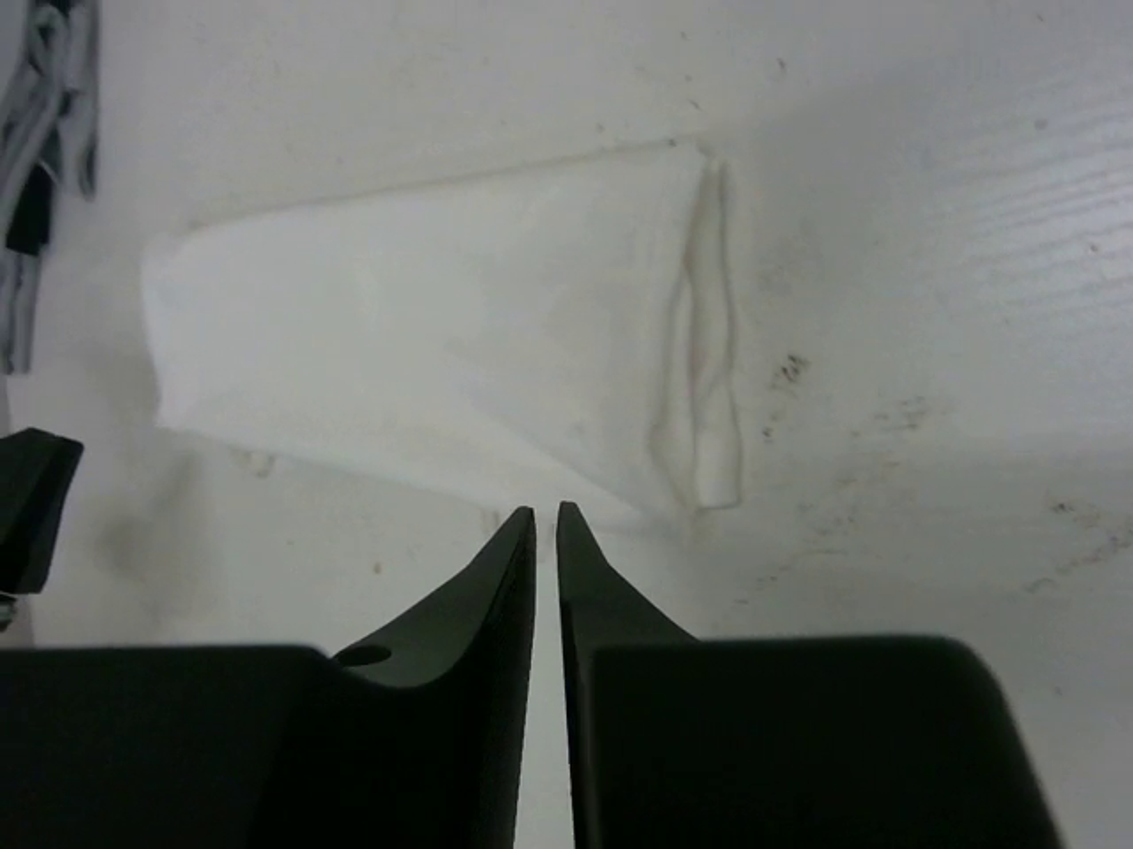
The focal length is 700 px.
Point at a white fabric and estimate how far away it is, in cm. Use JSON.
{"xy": [501, 340], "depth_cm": 24.7}
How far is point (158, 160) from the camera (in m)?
0.406
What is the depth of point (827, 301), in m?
0.177
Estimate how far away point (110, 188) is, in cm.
45.1
